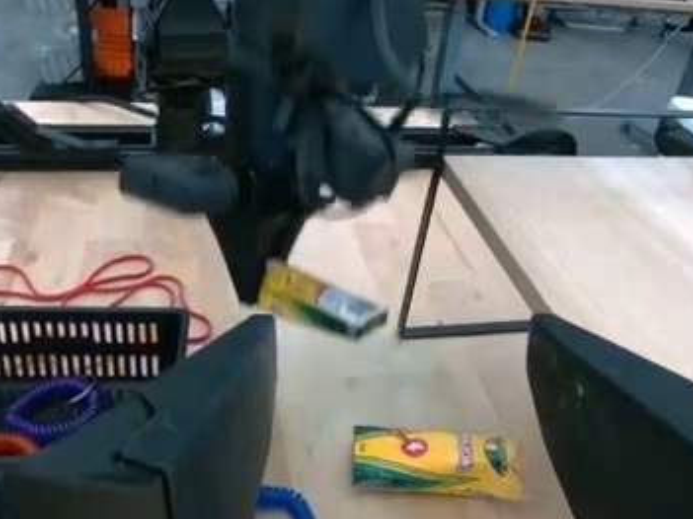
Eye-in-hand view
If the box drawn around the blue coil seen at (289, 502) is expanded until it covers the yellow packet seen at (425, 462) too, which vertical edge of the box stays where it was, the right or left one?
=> left
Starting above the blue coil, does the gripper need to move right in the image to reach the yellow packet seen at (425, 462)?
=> yes
